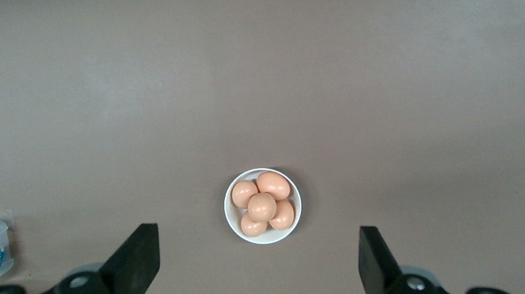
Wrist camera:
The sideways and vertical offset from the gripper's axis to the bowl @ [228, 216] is 3 inches to the left and 6 inches down.
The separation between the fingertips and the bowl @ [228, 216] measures 15 inches.
